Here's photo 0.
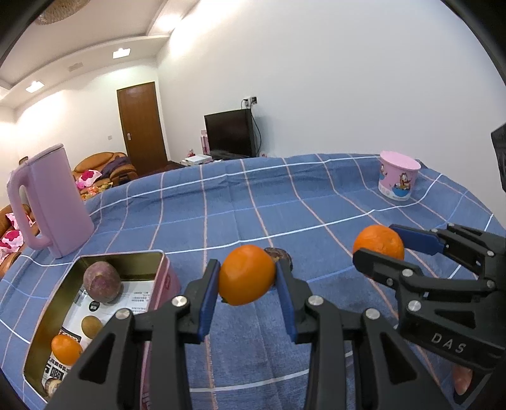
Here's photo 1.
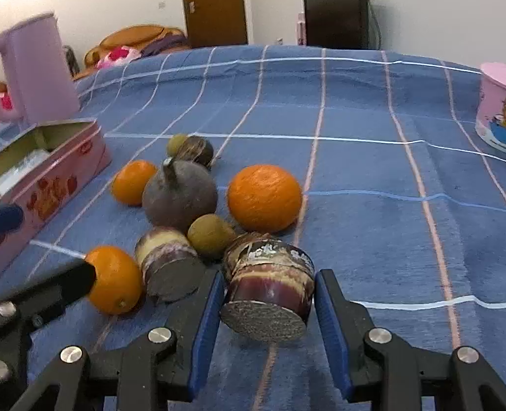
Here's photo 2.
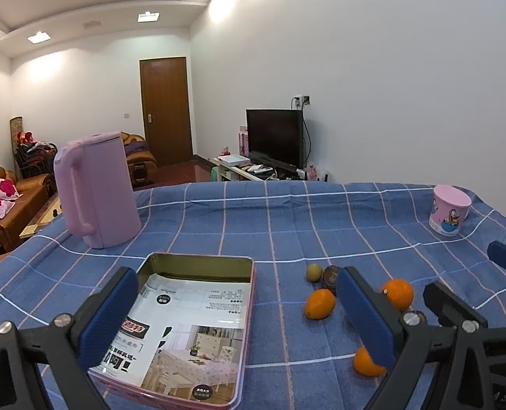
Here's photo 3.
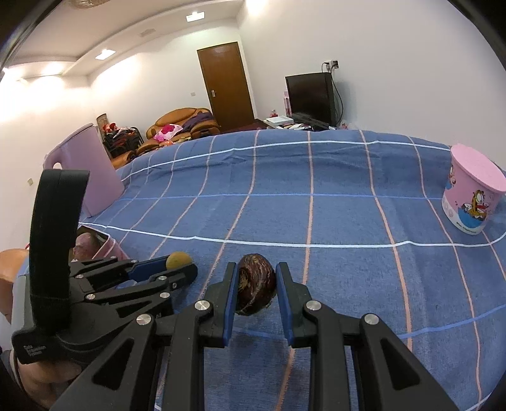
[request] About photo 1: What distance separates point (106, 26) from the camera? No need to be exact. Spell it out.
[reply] Three hundred twenty-eight centimetres
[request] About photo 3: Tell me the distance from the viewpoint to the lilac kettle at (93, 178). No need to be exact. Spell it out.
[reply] Thirty-four centimetres
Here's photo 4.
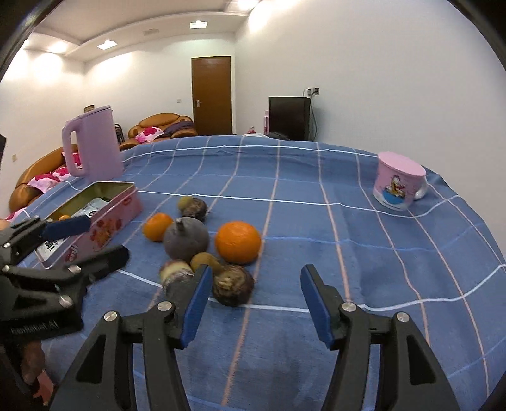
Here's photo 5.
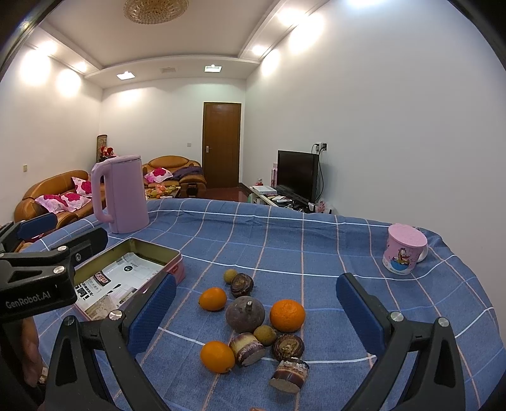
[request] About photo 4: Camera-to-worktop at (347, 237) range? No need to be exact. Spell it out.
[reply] Twenty-two centimetres
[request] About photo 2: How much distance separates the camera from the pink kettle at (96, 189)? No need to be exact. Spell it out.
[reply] Thirty-six centimetres
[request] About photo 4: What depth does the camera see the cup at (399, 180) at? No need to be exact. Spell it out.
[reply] Twenty-six centimetres
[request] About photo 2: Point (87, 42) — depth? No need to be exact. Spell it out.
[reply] Two hundred sixty-seven centimetres
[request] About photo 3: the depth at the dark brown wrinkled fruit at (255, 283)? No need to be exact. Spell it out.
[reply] Eleven centimetres
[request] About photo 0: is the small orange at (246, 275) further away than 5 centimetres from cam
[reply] Yep
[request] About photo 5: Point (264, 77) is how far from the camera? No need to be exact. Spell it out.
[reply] Two hundred seventy-four centimetres
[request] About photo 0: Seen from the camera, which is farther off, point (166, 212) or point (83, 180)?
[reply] Point (83, 180)
